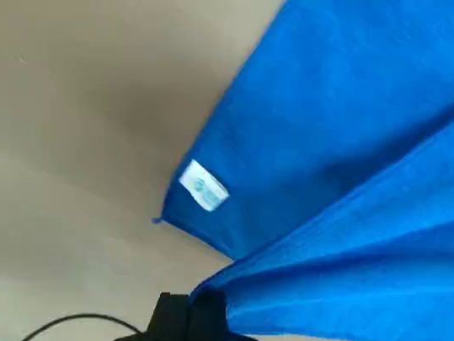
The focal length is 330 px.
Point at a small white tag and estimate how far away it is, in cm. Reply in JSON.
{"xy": [202, 185], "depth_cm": 23.6}
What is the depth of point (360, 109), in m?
0.199
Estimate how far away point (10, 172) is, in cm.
25.3
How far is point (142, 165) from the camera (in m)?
0.239
